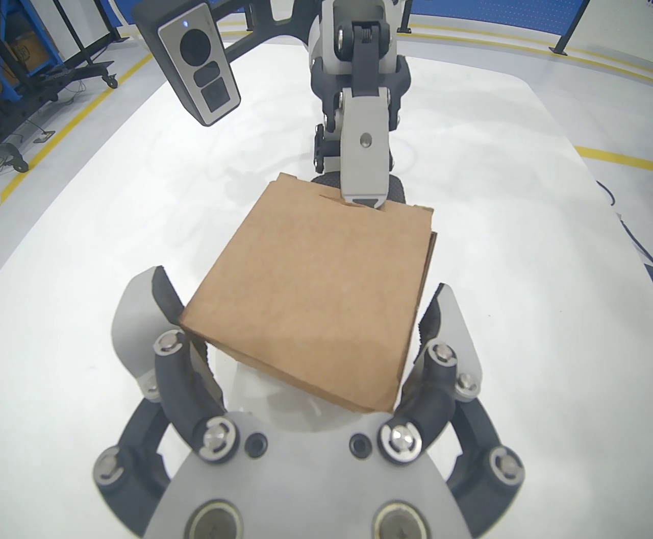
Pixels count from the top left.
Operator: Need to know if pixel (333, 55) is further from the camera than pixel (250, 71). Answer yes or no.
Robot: no
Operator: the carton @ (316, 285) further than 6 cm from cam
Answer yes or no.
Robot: yes
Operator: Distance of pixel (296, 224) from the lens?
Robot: approx. 11.2 cm
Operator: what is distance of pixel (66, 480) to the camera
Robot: approx. 12.2 cm
